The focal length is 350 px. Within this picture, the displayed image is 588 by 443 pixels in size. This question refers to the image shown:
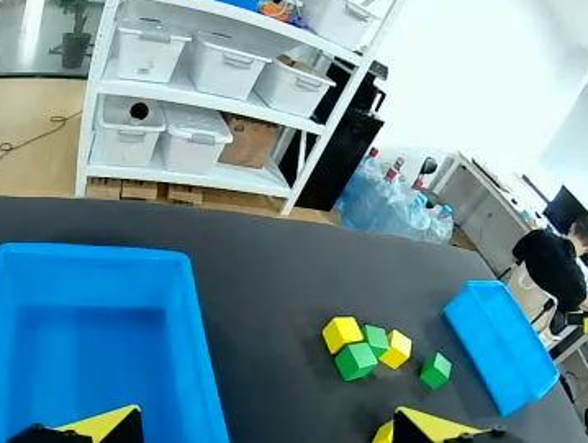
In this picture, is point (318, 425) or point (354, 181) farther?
point (354, 181)

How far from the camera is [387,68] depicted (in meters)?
1.836

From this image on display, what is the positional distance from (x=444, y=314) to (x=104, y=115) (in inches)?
54.78

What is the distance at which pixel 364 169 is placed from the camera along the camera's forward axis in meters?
2.060

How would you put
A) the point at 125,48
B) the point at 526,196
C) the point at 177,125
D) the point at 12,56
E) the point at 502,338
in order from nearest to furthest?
the point at 502,338 → the point at 125,48 → the point at 177,125 → the point at 12,56 → the point at 526,196

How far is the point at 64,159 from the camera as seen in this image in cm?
147.7

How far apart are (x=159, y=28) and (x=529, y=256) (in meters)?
1.966

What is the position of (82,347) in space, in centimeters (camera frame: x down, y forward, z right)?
(10.1, 24.0, -18.1)

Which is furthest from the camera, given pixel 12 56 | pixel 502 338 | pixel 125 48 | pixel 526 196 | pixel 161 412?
pixel 526 196

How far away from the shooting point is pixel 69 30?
195.9 cm

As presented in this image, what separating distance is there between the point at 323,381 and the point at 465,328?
304 mm

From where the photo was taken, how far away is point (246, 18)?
1199mm

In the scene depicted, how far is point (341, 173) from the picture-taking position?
79.66 inches

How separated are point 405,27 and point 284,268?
2094 mm

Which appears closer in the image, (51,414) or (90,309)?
(51,414)

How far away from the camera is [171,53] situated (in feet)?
3.908

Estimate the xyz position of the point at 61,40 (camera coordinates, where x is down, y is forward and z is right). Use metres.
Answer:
(-1.532, 1.977, -1.723)

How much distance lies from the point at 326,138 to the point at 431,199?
2.898ft

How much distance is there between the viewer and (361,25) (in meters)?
1.366

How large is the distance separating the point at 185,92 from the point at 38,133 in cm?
105.1

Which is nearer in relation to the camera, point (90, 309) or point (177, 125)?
point (90, 309)

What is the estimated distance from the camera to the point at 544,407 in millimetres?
485

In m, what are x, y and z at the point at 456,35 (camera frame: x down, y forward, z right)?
(-1.361, 1.994, 1.141)
